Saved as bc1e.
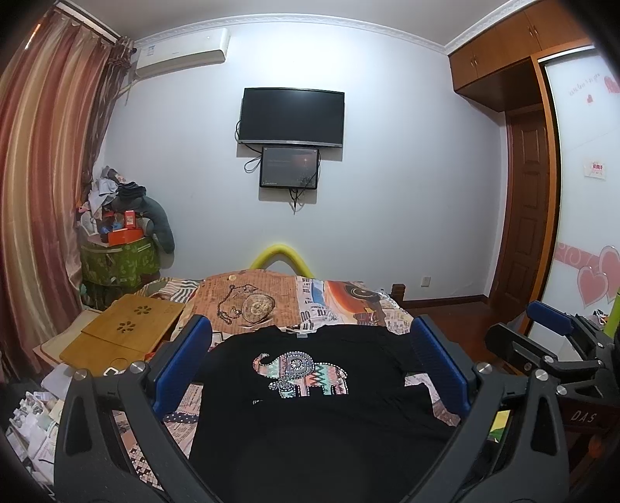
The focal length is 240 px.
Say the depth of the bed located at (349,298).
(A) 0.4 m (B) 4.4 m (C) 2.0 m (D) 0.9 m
(D)
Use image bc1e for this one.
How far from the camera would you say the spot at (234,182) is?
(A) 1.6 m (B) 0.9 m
(A)
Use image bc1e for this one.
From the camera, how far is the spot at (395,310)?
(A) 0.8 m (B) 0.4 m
(A)
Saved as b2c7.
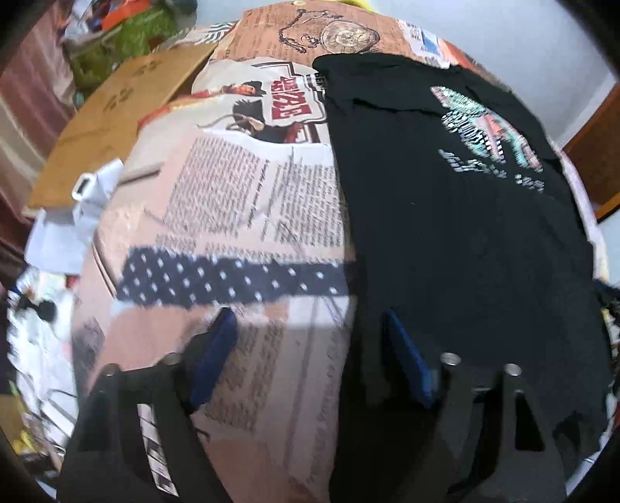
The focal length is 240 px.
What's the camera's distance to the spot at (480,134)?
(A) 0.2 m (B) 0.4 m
(A)
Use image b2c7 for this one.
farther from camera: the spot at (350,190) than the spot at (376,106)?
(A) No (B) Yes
(A)
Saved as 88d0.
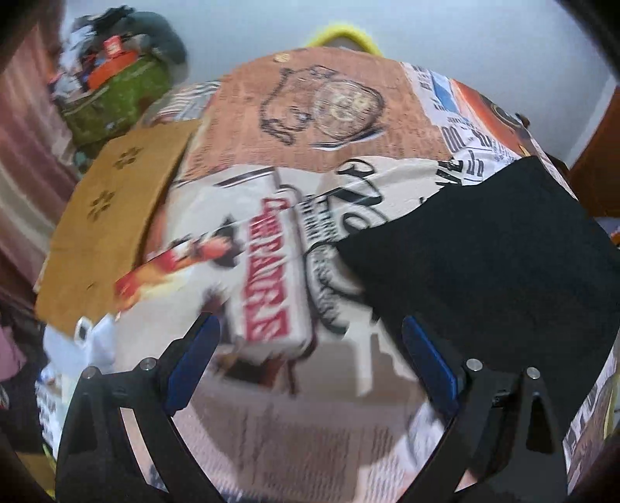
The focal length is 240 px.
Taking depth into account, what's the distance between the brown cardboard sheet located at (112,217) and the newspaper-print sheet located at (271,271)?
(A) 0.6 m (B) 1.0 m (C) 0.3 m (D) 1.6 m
(C)
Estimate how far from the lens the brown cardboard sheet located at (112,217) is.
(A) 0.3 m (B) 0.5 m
(A)
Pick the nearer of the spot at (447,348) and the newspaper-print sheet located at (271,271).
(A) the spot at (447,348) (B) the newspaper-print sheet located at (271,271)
(A)
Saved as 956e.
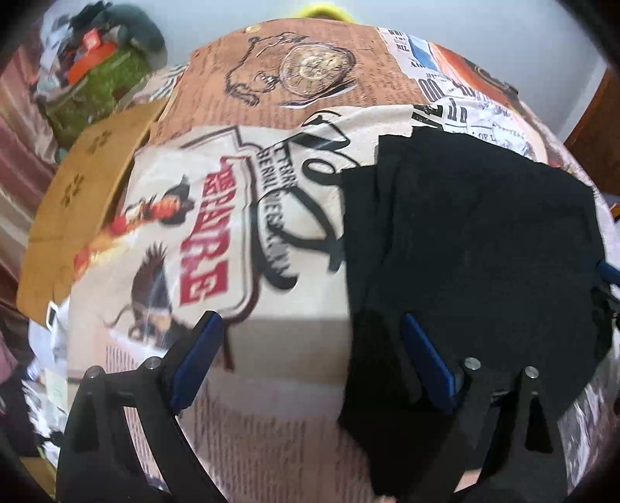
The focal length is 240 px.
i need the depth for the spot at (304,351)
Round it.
0.1 m.
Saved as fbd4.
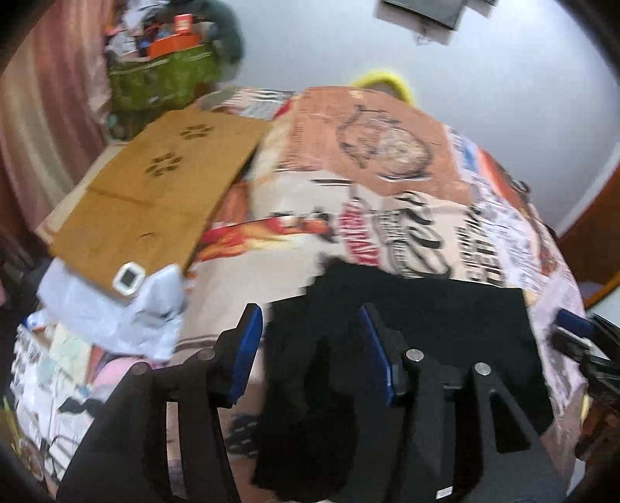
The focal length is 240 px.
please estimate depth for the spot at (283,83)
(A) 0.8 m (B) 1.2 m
(B)
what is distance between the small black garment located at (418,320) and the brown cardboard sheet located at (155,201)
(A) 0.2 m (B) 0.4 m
(B)
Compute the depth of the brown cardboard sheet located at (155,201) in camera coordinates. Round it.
0.3 m.
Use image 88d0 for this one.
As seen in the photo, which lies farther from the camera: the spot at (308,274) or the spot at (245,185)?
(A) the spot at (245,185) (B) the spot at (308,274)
(A)
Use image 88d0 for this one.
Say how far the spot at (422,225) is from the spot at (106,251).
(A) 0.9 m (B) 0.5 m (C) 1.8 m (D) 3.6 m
(B)
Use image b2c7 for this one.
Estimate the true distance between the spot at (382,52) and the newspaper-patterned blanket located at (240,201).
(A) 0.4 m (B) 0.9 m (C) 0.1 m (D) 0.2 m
(A)
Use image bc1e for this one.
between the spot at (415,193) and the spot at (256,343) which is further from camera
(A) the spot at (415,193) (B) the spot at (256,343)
(A)
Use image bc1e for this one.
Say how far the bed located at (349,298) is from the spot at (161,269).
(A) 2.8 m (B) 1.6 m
(B)
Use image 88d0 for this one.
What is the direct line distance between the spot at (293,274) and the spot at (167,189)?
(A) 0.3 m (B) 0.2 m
(A)
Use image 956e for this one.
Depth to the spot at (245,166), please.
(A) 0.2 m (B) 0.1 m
(A)
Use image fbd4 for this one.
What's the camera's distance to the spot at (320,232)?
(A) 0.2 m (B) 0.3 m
(B)
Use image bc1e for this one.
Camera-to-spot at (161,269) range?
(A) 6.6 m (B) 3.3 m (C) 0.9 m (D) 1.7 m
(D)
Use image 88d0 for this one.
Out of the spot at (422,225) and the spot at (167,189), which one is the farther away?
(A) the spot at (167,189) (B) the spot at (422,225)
(A)
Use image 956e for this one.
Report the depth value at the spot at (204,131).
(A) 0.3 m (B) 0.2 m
(A)
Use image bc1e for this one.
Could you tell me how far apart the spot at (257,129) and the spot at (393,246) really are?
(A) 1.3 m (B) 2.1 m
(A)
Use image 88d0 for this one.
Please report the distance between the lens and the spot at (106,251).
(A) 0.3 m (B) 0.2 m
(A)
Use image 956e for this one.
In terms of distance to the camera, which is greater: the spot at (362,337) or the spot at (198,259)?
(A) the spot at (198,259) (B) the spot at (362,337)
(A)
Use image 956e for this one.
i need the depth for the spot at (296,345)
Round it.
0.1 m.
